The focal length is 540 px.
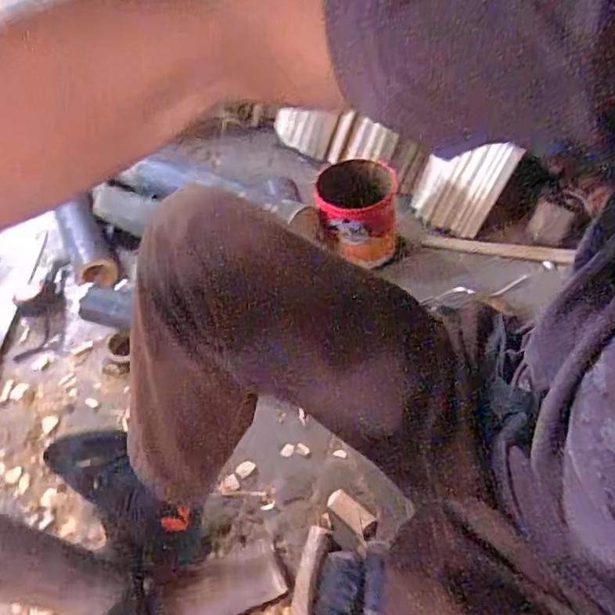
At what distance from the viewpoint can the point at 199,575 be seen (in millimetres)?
705

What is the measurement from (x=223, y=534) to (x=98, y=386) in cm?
34.7

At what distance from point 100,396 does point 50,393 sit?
0.324 feet

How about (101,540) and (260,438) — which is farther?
(260,438)

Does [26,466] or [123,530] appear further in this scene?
[26,466]

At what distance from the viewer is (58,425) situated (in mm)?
896

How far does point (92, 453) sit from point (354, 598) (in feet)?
1.210

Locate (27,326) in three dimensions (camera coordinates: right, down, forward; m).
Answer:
(-0.524, 0.036, 1.015)

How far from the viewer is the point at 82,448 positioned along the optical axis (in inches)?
26.85

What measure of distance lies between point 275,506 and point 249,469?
69mm

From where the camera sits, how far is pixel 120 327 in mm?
966

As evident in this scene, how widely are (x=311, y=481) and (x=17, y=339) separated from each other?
628 millimetres

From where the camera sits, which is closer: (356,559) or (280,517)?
(356,559)

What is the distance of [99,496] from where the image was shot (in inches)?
26.79

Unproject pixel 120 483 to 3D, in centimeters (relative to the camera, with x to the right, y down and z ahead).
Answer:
(-23.9, 22.5, 69.0)

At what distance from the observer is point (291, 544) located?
72.8 cm

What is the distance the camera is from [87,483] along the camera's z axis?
26.66 inches

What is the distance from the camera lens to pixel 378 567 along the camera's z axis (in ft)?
2.194

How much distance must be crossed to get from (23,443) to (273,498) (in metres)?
0.439

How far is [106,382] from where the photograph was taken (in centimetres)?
91.9

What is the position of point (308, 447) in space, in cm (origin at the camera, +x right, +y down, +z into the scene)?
(0.2, 20.9, 81.2)

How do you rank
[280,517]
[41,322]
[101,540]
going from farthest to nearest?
[41,322]
[280,517]
[101,540]

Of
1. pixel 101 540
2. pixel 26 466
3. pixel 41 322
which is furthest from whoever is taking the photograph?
pixel 41 322
